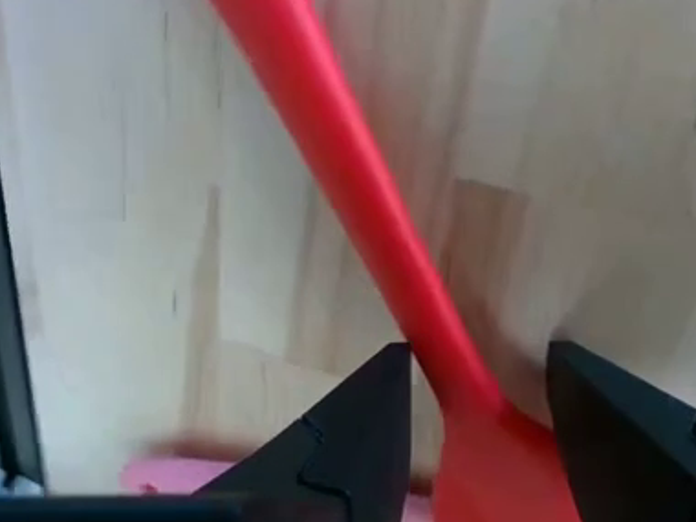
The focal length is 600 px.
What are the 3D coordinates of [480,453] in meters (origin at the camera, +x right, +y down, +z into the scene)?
(0.023, 0.034, 0.102)

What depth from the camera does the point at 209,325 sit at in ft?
0.38

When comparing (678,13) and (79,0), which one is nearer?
(678,13)

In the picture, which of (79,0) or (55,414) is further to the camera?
(55,414)

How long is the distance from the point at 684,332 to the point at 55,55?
105 millimetres

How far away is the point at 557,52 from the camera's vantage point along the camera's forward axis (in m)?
0.07

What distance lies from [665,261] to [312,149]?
53mm

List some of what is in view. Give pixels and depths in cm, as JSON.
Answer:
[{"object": "blade", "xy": [473, 394], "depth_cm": 9.7}, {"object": "red spatula", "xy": [348, 163], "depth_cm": 8.7}]

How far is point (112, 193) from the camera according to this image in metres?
0.11

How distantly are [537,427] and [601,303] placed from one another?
1.04 inches

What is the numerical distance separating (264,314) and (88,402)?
55 mm

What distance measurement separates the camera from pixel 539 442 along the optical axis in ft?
0.32

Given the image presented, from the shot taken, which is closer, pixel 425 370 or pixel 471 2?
pixel 471 2

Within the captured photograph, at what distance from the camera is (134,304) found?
0.391ft

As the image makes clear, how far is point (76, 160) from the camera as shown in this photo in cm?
10.9

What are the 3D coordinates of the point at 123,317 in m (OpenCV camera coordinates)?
(-0.042, 0.011, 0.122)

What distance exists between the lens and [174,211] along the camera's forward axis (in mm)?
106

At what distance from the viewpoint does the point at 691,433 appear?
0.07 m
